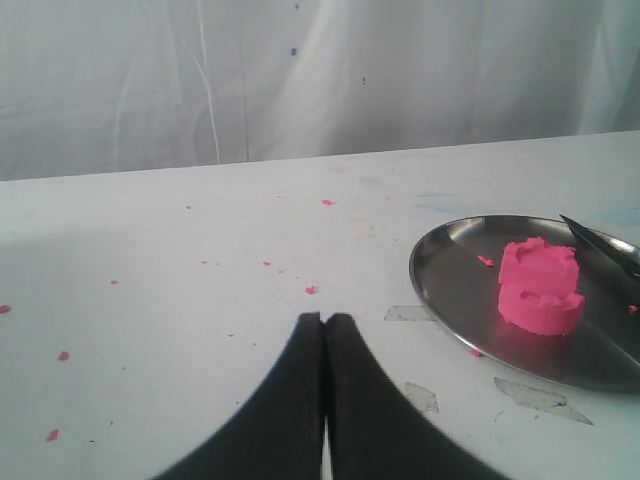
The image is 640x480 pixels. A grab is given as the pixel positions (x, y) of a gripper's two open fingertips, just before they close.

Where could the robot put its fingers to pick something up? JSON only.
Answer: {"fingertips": [[483, 288], [588, 298]]}

